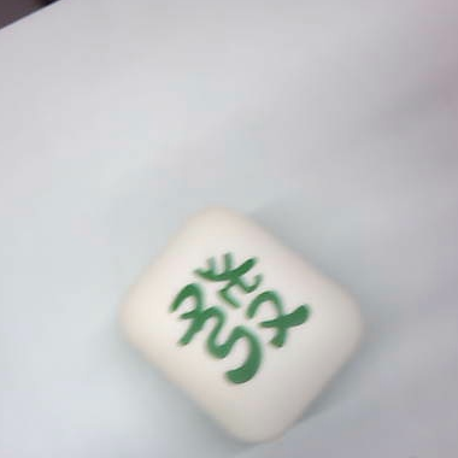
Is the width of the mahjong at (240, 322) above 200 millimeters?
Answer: no
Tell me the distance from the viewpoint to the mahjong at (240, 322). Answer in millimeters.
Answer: 242 millimeters
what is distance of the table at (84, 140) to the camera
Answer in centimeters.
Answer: 34.5 centimeters
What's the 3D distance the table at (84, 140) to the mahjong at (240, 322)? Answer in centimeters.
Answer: 17.2 centimeters
